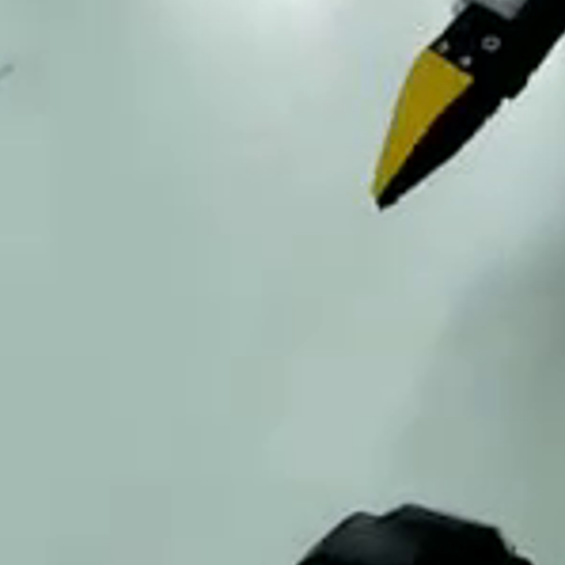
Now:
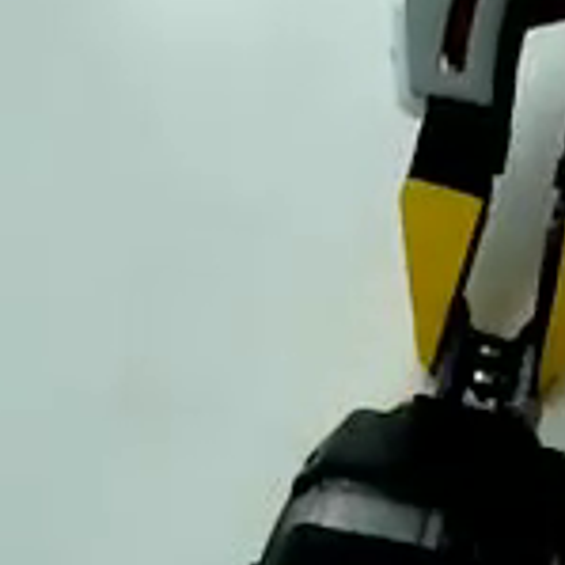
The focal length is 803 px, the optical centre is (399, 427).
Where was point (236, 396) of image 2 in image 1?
[280, 471]
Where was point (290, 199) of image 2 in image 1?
[339, 294]
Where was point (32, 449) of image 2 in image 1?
[95, 507]
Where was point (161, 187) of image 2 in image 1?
[222, 278]
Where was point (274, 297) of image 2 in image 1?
[320, 384]
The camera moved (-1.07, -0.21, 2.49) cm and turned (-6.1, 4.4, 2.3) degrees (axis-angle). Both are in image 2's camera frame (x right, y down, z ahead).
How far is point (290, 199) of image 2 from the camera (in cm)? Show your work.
In image 1: (339, 294)
Lens distortion: too large to triangulate
Depth by eye ≈ 26.9 cm
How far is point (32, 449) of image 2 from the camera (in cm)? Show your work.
In image 1: (95, 507)
Lens distortion: too large to triangulate
Depth by eye ≈ 20.9 cm
